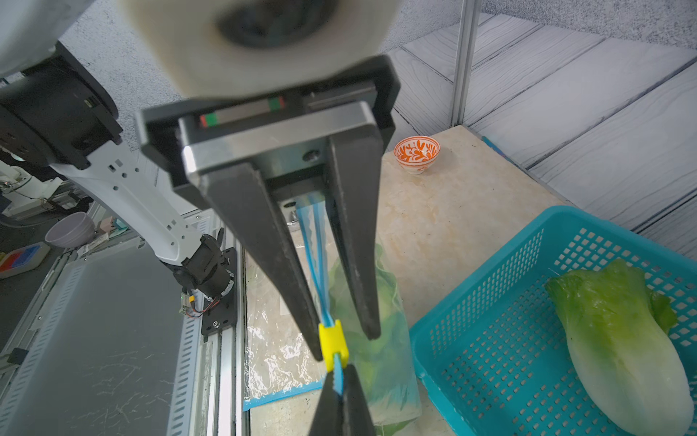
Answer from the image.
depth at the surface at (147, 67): 532 mm
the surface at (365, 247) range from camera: 99 mm
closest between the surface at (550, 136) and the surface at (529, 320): the surface at (529, 320)
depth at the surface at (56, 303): 638 mm
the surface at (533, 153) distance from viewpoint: 553 mm
